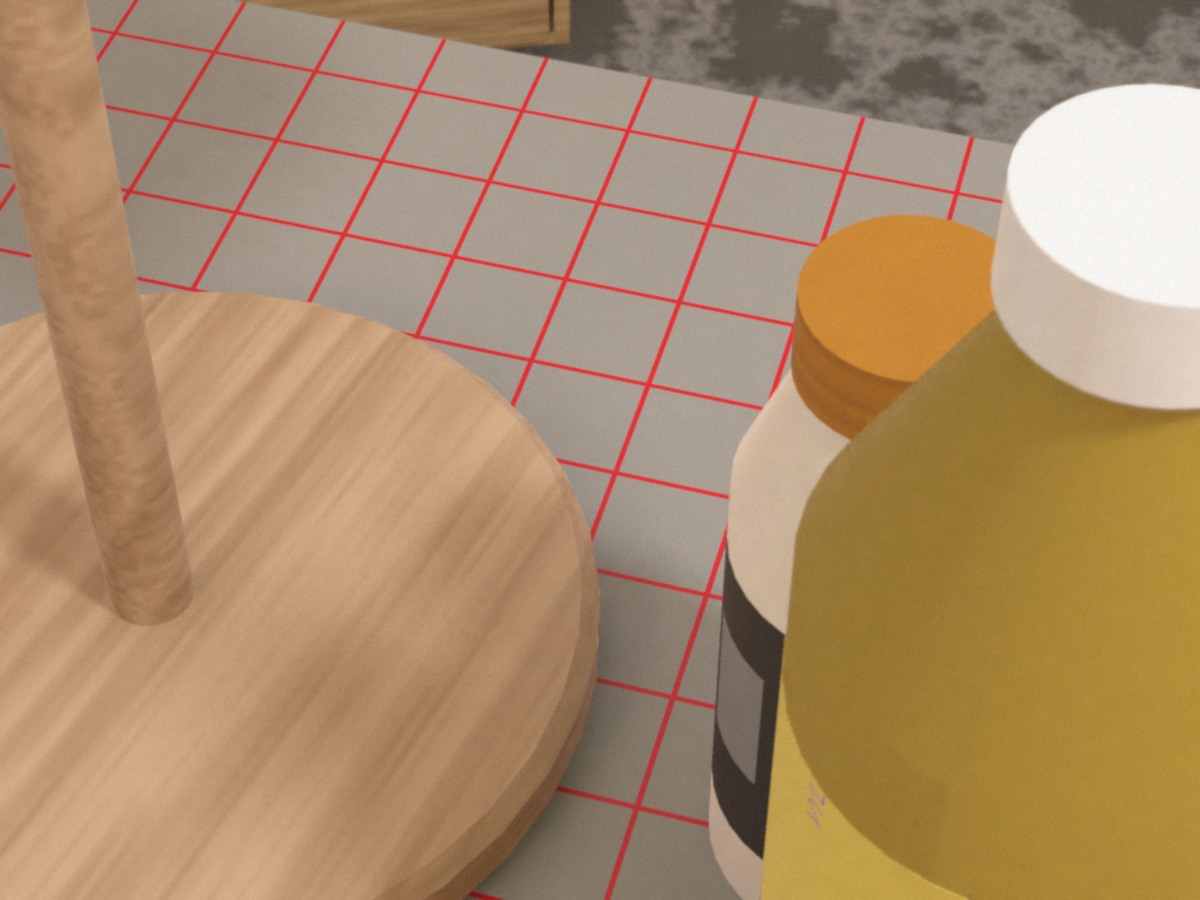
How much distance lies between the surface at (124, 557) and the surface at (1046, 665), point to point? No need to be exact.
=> 0.19 meters
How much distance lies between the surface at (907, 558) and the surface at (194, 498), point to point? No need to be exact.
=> 0.20 meters
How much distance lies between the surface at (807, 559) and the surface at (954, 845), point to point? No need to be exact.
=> 0.03 meters
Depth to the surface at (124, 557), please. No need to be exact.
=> 0.40 meters
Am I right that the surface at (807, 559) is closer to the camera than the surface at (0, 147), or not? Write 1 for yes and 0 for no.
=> 1
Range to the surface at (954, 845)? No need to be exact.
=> 0.26 meters
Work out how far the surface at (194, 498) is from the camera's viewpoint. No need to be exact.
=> 0.43 meters
